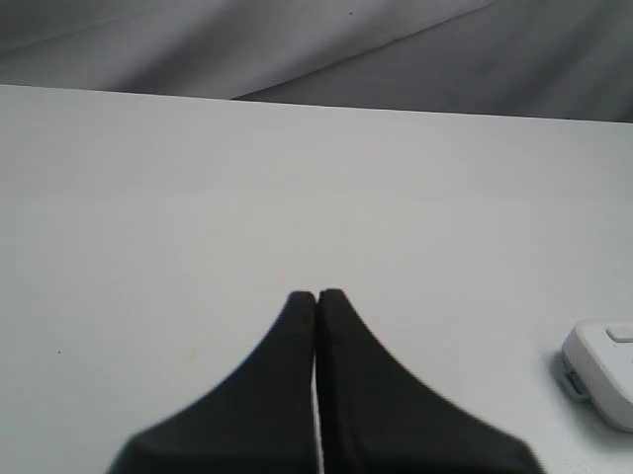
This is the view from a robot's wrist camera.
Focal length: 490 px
Query: Report the depth value at the point at x=112, y=83. (Unit: centimeters)
Result: Approximately 89.3cm.
Query: 41cm: is the point at x=417, y=43 farther than that from the camera? (Y/N)
Result: Y.
Query: Please tell me the depth of the point at x=191, y=402 as seen from the camera. (Unit: centimeters)
Result: Approximately 29.1cm.
Query: how far past the point at x=82, y=194 is the point at x=161, y=39, depth-wise
(Unit: centimeters)
Result: Approximately 39.7cm.
